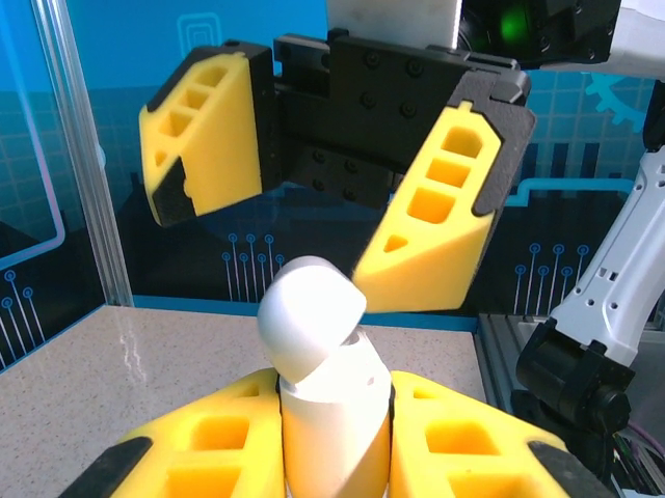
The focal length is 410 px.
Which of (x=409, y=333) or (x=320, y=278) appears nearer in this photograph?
(x=320, y=278)

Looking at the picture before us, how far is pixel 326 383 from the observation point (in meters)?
0.070

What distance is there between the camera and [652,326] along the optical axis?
2.089ft

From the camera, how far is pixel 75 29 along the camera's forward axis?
0.691m

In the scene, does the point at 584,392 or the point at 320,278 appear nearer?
the point at 320,278

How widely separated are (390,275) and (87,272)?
85.7 centimetres

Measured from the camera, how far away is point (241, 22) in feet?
2.083

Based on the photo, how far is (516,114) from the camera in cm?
11.3

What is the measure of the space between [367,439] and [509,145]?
3.27 inches

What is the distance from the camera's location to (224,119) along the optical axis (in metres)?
0.139

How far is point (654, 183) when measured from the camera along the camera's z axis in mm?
355

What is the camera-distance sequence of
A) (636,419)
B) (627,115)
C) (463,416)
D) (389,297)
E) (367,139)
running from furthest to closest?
(627,115) > (636,419) > (367,139) > (389,297) > (463,416)

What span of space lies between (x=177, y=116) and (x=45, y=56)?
2.478 ft

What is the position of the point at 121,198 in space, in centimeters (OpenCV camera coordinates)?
(-41.5, -9.8, 78.9)

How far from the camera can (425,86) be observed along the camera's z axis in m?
0.139

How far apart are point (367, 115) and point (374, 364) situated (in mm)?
111

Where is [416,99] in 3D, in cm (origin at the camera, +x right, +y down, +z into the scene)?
(3.0, -5.3, 14.3)

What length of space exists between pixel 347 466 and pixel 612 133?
69.3cm

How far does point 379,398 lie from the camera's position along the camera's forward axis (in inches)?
2.75

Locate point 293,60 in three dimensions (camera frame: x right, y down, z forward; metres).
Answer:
(-0.016, -0.079, 0.169)

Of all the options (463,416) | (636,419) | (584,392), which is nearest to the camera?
(463,416)

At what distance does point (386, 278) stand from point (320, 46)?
0.356ft
